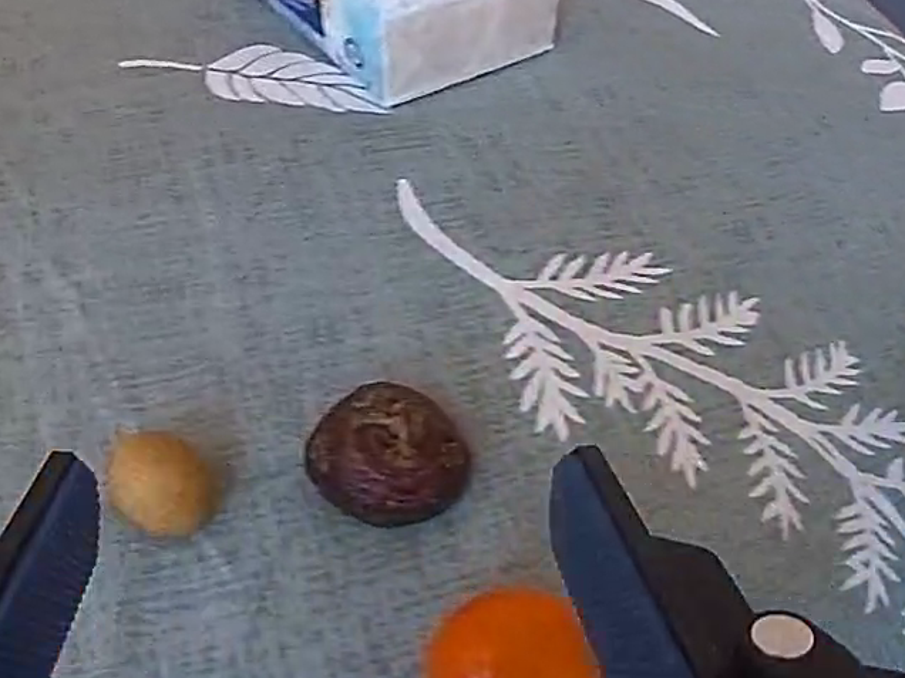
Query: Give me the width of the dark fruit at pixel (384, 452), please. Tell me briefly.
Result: About 38 mm across.
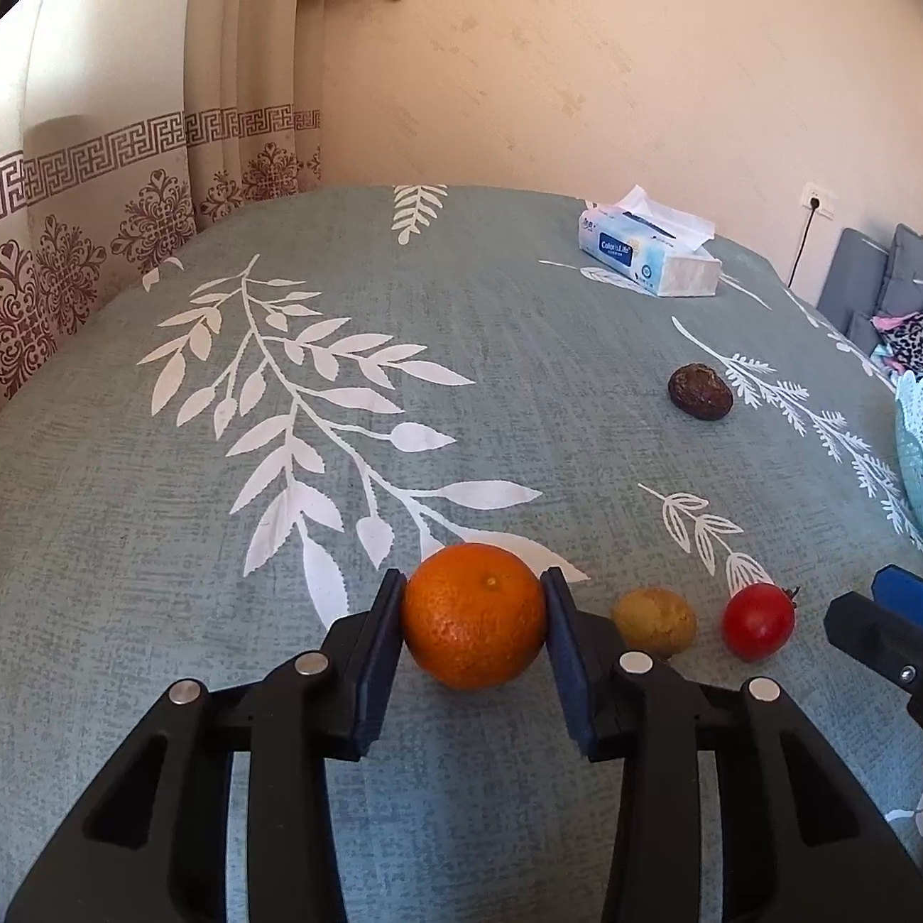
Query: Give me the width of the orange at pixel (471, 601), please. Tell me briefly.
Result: About 36 mm across.
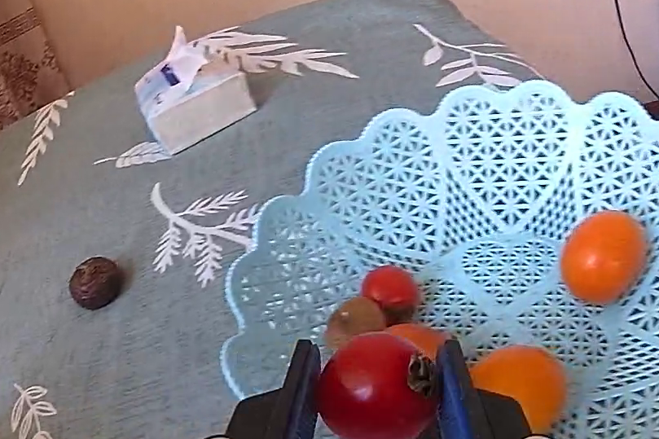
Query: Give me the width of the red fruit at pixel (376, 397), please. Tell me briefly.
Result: About 28 mm across.
